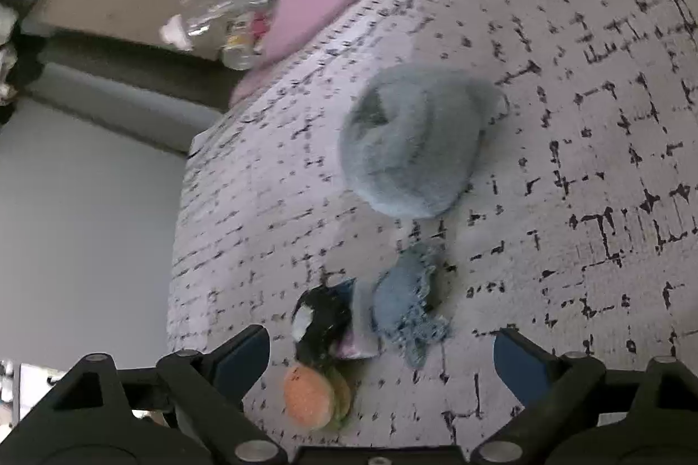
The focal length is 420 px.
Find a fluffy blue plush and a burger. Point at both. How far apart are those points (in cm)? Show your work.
Fluffy blue plush: at (413, 138), depth ≈ 19.6 cm
Burger: at (311, 396), depth ≈ 25.0 cm
Gap across the image ≈ 16.1 cm
Depth gap = 25.0 - 19.6 = 5.4 cm
Straight-line distance = √(gap across the image² + depth gap²) = √(16.1² + 5.4²) = 17.0 cm
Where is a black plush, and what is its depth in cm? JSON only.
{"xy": [321, 319], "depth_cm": 24.7}
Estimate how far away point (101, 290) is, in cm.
116.4
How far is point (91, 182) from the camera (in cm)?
120.9
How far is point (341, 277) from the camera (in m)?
0.299
